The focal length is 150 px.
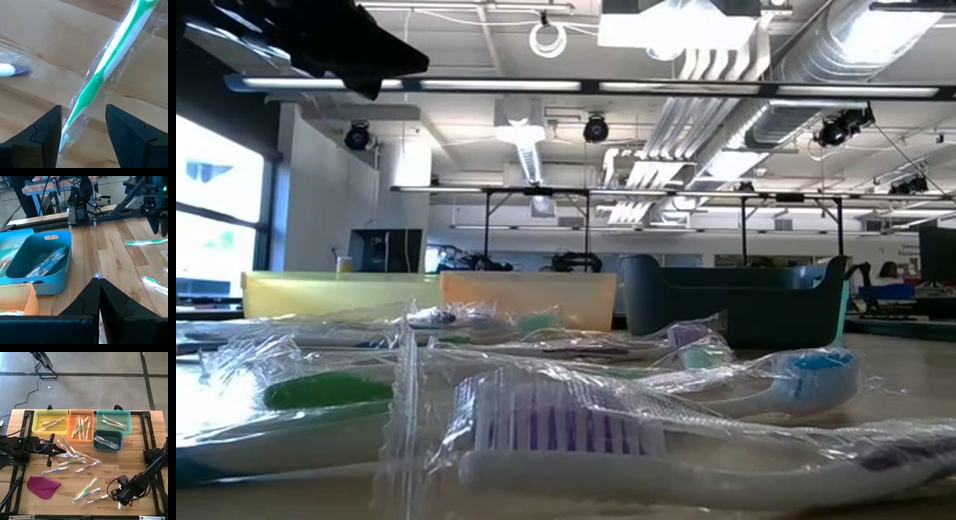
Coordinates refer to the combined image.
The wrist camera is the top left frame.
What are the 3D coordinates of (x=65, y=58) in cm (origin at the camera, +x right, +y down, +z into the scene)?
(-1.5, -2.1, 12.4)

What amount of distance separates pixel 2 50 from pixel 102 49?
8.7 centimetres

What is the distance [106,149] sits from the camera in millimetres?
160

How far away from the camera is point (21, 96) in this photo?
14.7 cm

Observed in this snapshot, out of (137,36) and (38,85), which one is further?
(38,85)

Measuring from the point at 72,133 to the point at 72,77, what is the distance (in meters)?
0.06

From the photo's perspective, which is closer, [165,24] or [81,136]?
[165,24]

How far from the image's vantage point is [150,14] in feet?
0.33

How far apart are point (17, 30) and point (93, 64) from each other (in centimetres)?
6.8

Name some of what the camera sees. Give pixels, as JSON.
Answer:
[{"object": "clear glossy wrapper", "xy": [107, 70]}]

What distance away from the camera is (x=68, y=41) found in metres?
0.12

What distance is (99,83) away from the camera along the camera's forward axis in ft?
0.39

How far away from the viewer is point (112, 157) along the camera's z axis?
16.4 centimetres

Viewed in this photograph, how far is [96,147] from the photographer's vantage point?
0.527 feet

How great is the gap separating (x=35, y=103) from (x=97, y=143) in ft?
0.25

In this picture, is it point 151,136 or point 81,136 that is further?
point 81,136

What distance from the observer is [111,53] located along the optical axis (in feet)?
0.36

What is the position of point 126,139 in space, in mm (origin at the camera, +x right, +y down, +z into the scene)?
(21, 28, 77)
